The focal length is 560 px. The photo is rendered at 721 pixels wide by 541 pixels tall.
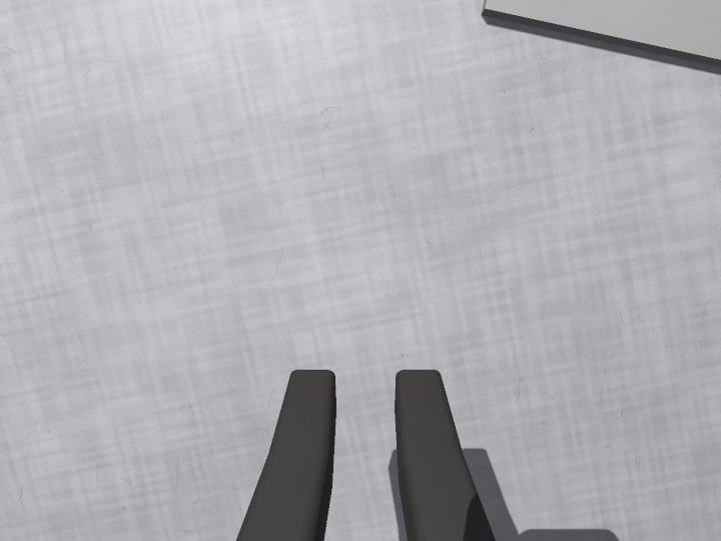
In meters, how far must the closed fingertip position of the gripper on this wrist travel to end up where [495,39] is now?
0.140

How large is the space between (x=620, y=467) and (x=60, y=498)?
0.217 m

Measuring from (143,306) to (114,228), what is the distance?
0.100 ft

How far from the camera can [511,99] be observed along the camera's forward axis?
20.2 cm

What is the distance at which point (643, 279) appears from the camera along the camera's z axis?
0.682 feet

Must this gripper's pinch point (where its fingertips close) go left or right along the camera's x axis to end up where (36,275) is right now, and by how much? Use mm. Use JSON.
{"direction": "left", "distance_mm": 123}

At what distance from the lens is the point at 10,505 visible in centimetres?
22.0

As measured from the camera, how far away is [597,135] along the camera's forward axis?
0.203 meters

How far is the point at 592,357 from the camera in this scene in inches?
8.31

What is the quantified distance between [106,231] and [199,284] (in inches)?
1.55

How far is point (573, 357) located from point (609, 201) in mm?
59

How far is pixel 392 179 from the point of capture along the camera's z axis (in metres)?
0.206

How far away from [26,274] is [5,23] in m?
0.091

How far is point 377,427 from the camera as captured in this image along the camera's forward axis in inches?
8.47

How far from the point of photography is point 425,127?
20.4 centimetres

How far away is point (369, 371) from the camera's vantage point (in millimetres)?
213

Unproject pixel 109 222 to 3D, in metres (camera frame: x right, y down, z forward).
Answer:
(-0.093, -0.018, 0.209)

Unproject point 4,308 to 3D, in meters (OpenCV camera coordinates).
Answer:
(-0.135, 0.014, 0.213)

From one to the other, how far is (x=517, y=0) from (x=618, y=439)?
0.539ft

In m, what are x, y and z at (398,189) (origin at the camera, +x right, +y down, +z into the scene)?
(0.014, -0.030, 0.206)

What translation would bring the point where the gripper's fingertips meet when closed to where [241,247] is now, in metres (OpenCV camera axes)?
(-0.045, -0.036, 0.083)
